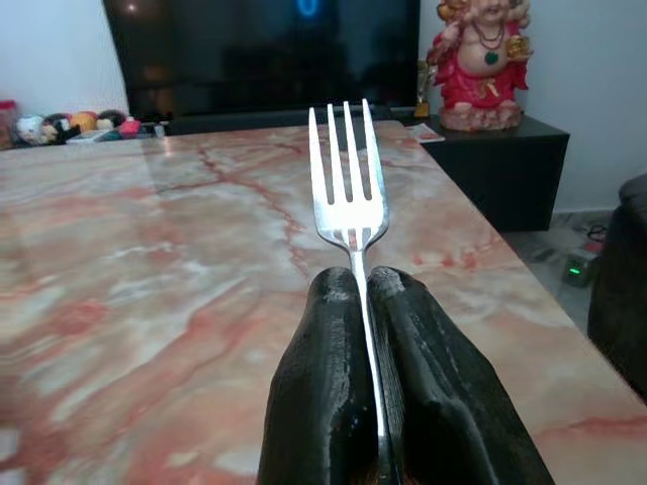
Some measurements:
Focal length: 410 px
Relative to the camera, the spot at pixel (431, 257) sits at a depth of 34.0 cm.
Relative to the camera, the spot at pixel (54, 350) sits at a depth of 27.1 cm.
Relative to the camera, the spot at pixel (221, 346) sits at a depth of 26.3 cm.
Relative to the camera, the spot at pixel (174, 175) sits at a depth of 60.6 cm.
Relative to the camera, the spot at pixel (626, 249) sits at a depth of 93.1 cm.
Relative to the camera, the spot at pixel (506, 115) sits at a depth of 133.1 cm.
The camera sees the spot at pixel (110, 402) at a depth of 22.8 cm.
